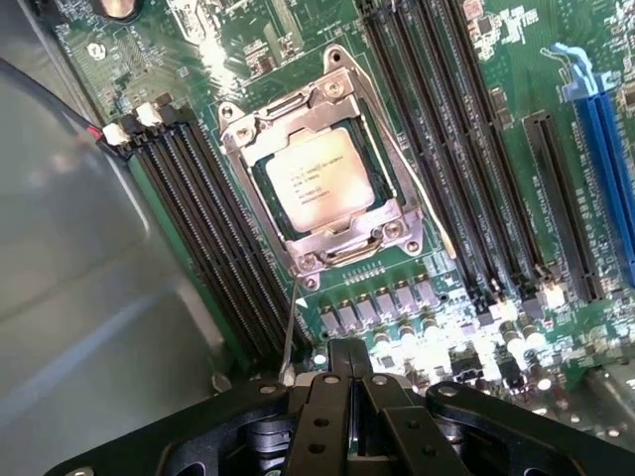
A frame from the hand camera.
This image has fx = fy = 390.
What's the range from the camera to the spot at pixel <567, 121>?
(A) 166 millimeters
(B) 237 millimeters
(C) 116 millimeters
A
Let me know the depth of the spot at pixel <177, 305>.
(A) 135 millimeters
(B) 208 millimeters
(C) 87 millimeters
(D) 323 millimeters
B
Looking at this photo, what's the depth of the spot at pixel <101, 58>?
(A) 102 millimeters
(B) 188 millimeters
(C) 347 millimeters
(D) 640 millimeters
B
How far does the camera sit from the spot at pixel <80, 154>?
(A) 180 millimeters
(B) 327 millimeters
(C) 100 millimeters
A
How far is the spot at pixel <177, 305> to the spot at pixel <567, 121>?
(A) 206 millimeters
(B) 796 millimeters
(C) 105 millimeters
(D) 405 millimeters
A
